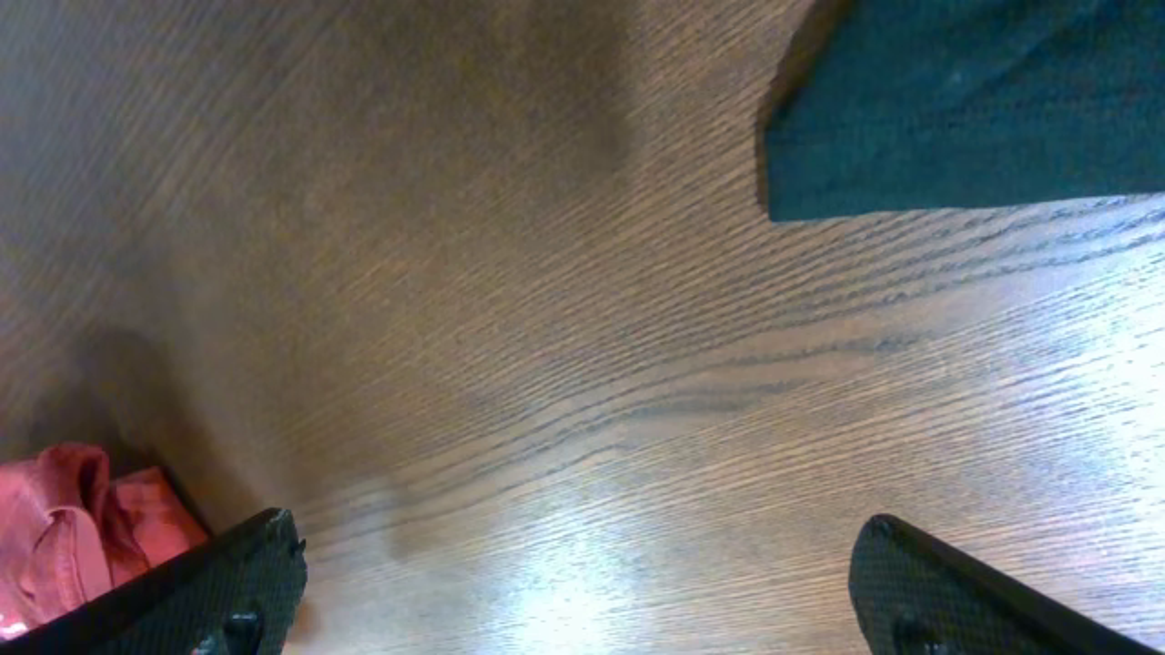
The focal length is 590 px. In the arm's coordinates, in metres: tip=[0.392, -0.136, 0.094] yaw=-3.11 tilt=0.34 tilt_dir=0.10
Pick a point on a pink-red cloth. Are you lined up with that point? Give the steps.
Pink-red cloth: at (91, 528)
Spot straight below the gripper: (690, 300)
Offset right in the image ≈ -0.284 m
Offset up in the image ≈ -0.152 m
Image right, in the arm's axes = (cos(yaw), sin(yaw)) = (cos(-3.11), sin(-3.11)) = (-1.000, -0.032)
Image up, in the arm's axes = (-sin(yaw), cos(yaw)) = (0.032, -1.000)
Move = offset right × image right + offset up × image up = -0.284 × (-1.000, -0.032) + (-0.152) × (0.032, -1.000) = (0.279, 0.161) m
Goal = tip + move = (0.392, -0.136) + (0.279, 0.161) = (0.671, 0.025) m
Distance to move = √(0.279² + 0.161²) = 0.322 m
Lined up (within 0.02 m)? 0.322 ≥ 0.02, so no
